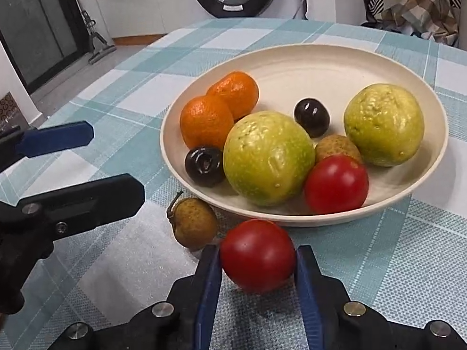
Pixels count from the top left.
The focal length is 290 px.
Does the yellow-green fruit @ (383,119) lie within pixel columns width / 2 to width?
yes
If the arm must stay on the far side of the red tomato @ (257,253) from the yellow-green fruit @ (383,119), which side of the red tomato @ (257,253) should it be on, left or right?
left
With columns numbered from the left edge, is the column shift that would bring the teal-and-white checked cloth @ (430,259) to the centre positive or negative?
negative
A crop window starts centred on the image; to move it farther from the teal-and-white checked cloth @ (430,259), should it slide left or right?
left
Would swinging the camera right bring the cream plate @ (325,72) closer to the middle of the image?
yes
